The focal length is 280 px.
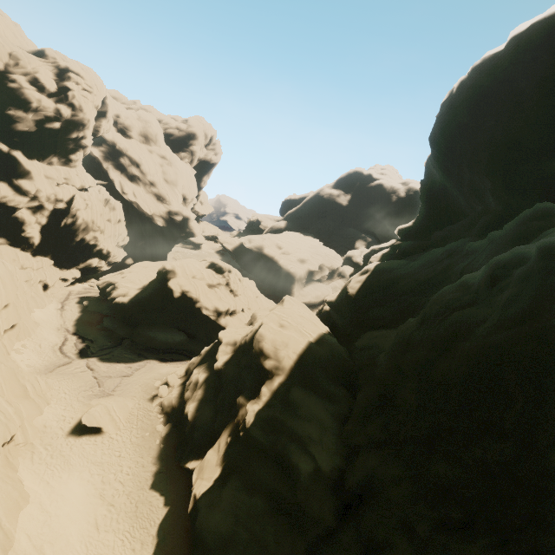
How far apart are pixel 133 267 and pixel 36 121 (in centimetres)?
2640

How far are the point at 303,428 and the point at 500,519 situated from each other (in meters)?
10.9

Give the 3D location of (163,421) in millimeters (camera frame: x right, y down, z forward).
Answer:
(-10517, 13317, 25594)

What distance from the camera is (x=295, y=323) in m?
27.0

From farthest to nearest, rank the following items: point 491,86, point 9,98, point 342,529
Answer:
point 9,98
point 491,86
point 342,529

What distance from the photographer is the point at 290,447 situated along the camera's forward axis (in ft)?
60.6

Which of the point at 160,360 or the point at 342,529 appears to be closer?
the point at 342,529

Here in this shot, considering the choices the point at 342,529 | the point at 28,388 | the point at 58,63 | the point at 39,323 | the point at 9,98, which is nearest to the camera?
the point at 342,529

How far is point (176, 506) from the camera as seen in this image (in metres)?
19.0

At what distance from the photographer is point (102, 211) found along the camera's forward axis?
53625 mm

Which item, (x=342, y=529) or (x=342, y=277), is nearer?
(x=342, y=529)

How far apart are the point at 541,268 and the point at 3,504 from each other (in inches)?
1170

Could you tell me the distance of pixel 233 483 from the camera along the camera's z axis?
57.6ft

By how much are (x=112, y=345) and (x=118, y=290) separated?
8.38m

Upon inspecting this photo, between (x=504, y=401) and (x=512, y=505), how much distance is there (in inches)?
156

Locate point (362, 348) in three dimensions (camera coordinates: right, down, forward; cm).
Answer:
(766, 634, 2488)

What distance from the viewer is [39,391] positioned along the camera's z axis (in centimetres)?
2555

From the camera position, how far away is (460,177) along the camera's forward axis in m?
33.2

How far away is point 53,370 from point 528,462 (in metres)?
38.2

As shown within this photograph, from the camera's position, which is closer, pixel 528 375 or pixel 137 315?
pixel 528 375

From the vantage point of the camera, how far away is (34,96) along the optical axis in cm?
4316

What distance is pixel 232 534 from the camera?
1555 centimetres

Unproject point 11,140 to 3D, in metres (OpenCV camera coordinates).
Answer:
(-40.35, -20.87, 42.12)
